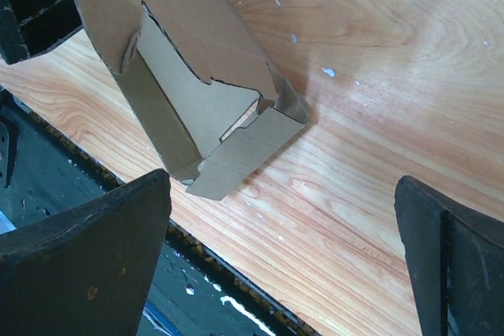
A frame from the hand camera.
> Going 8 in along the direction the fingers point: short of the cardboard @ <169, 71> still?
no
> Can you confirm the cardboard lies to the right of the end effector?
no
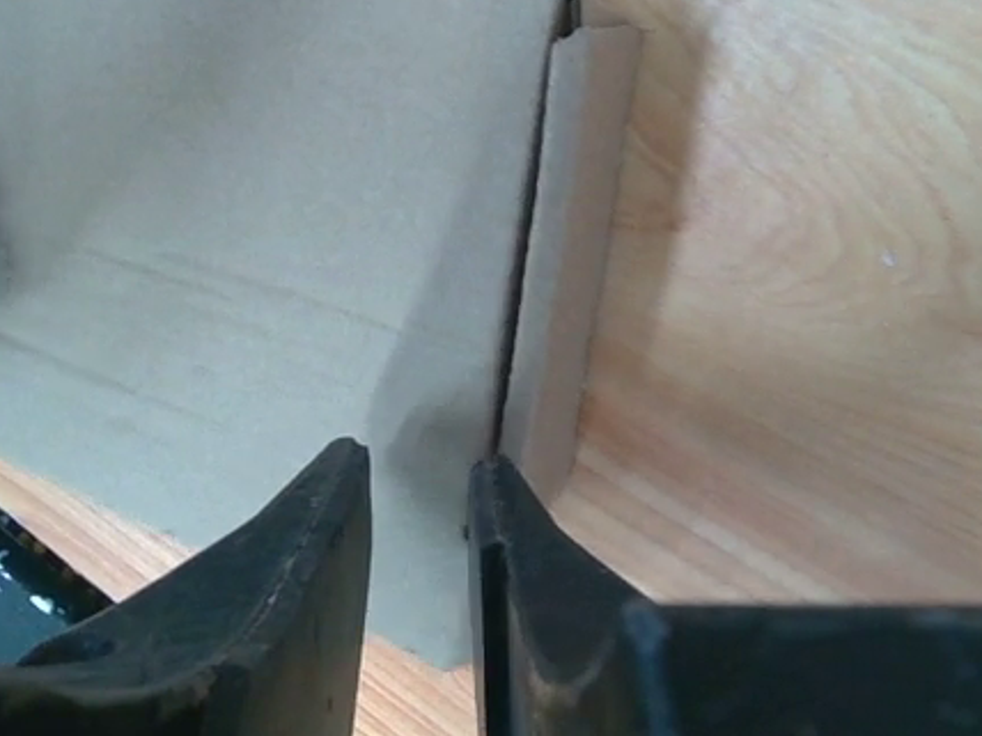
> Going 3 in along the direction the fingers point: short of the cardboard @ <285, 138> still?
no
> Can you confirm the cardboard @ <285, 138> lies to the right of the end effector?
no
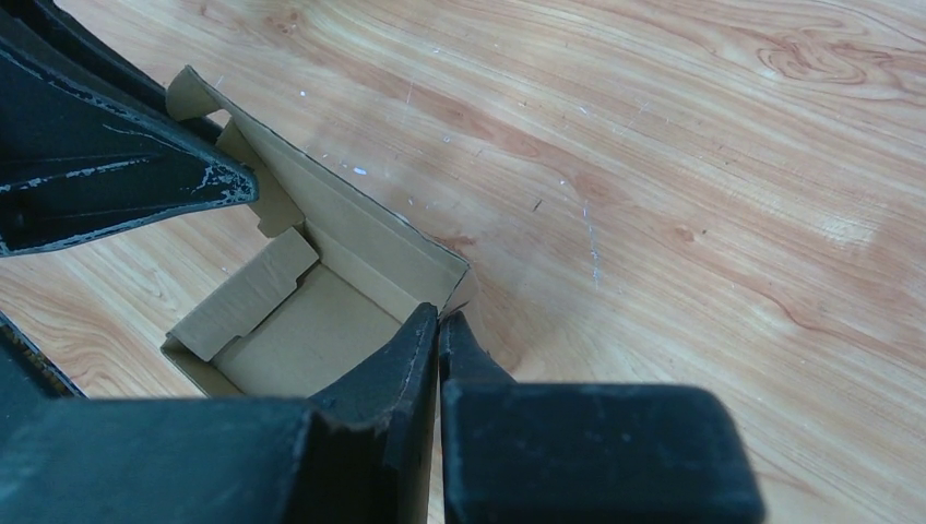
> Going 3 in along the direction the fingers point: short of the box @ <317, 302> still?
no
> Can you confirm the box lies to the right of the end effector?
no
